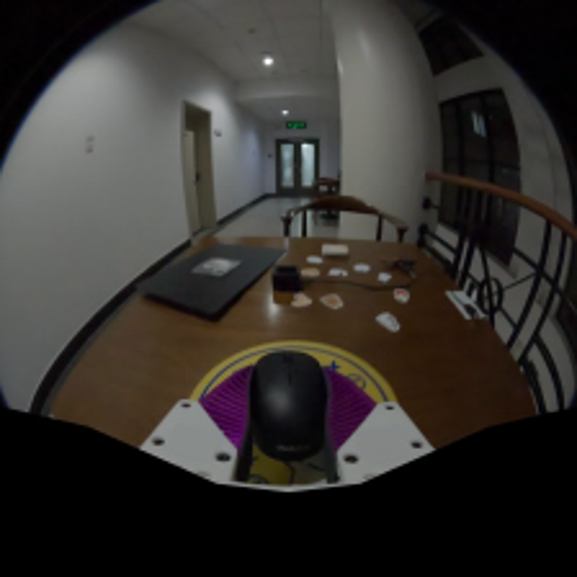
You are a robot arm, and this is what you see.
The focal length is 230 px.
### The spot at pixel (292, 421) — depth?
Approximately 3.9 in

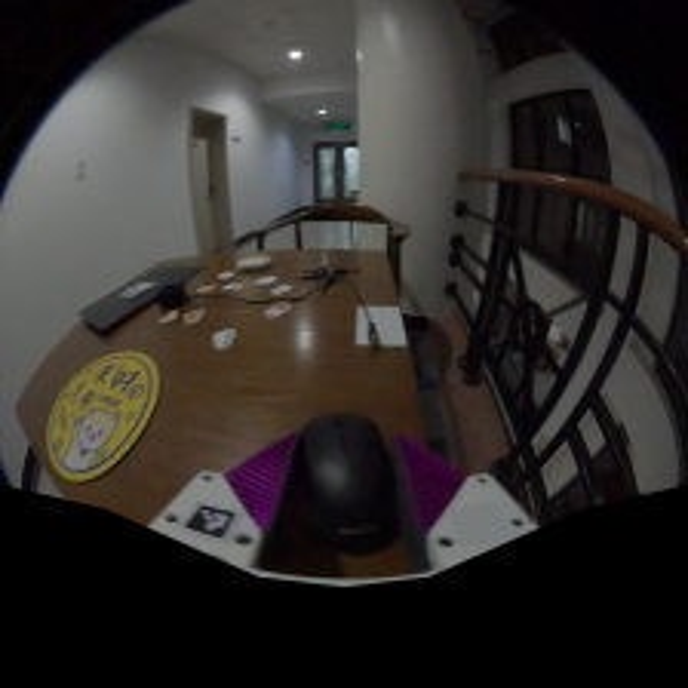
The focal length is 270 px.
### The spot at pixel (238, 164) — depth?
Approximately 118.3 in

